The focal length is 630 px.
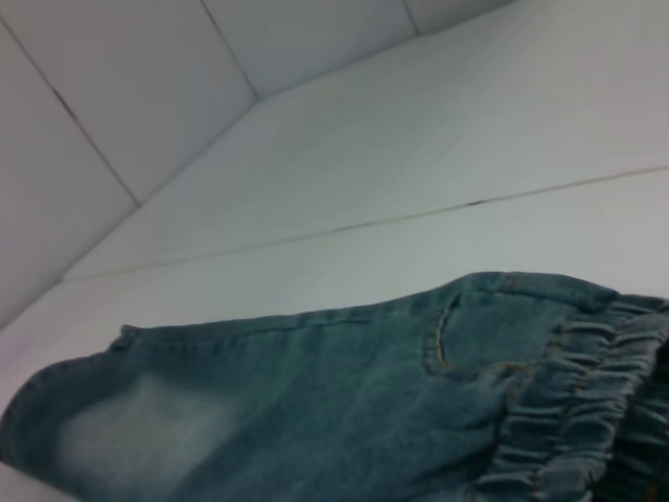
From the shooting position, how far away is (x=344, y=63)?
3.907 feet

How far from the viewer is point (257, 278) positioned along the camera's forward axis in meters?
0.61

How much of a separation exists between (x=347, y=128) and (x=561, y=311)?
641 millimetres

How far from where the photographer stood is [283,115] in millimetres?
1145

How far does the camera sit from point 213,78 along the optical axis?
1235 millimetres

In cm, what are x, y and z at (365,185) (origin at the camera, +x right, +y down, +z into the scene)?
(2.6, -7.2, 67.0)

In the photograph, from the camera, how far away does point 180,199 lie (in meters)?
1.01

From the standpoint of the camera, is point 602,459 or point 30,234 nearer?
point 602,459

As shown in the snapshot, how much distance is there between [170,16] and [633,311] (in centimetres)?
110.0

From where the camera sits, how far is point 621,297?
0.900 ft

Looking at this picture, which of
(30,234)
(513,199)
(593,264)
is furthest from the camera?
(30,234)

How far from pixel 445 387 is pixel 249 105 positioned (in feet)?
3.67

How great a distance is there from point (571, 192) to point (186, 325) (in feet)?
1.09

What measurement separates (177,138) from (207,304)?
2.065 ft

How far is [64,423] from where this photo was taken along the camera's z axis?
505 mm

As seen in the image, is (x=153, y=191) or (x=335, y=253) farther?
(x=153, y=191)

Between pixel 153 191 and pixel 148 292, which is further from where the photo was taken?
pixel 153 191

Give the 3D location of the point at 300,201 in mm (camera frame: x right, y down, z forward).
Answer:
(-46, -60, 730)

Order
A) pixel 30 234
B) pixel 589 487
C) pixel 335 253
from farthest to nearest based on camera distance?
pixel 30 234 → pixel 335 253 → pixel 589 487

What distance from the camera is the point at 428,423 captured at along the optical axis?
10.14 inches

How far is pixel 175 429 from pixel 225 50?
3.261 feet

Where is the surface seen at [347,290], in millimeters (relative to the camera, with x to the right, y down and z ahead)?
(6, 30, 503)

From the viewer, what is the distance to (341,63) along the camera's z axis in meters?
1.19
